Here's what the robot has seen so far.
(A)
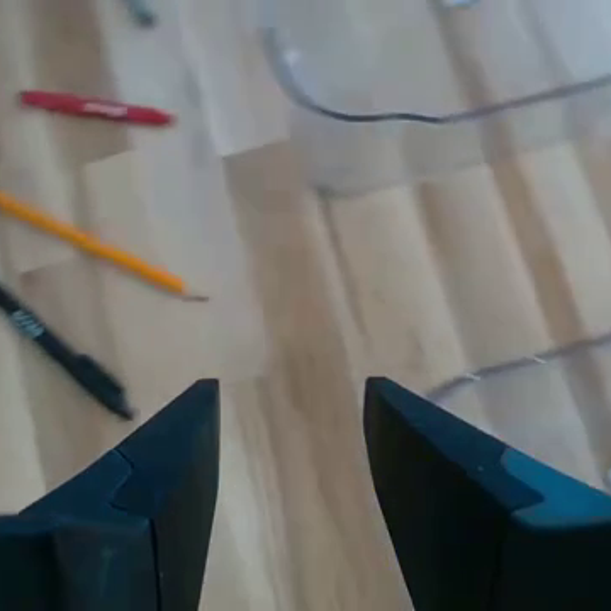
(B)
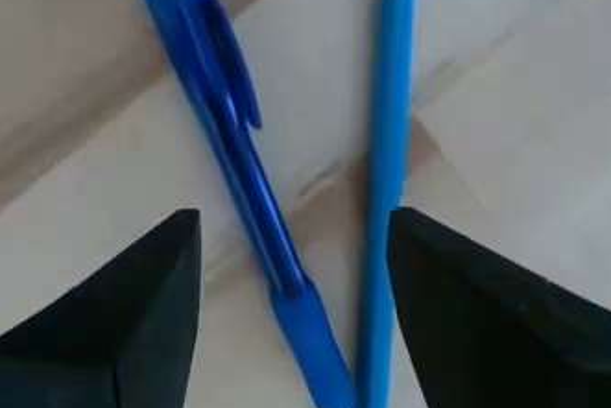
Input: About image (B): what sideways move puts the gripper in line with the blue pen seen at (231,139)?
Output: 1.4 cm left
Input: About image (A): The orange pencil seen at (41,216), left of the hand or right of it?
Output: left
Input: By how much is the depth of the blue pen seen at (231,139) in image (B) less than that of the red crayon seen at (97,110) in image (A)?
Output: 17.1 cm
